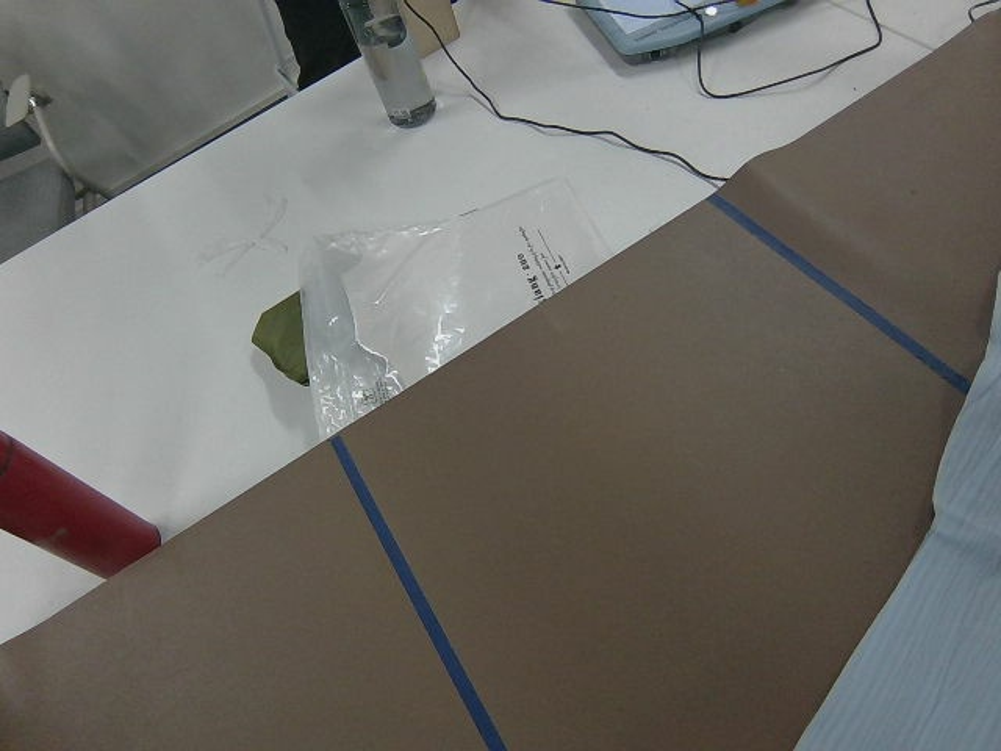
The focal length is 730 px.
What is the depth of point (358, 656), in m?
0.504
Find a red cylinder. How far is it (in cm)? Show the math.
Position in the image: (50, 509)
Edge pixels: (43, 547), (82, 484)
Apparent span = √((82 - 43)² + (547 - 484)²) = 74 px
True span ≈ 6.1 cm
Depth = focal length × true span / apparent span = 730 × 6.1 / 74 = 60.2 cm
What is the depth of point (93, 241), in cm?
103.0
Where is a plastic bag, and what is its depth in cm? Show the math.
Position in the image: (398, 301)
Edge pixels: (306, 347), (567, 185)
Apparent span = √((567 - 306)² + (347 - 185)²) = 307 px
True span ≈ 36.0 cm
Depth = focal length × true span / apparent span = 730 × 36.0 / 307 = 85.6 cm
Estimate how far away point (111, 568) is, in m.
0.677
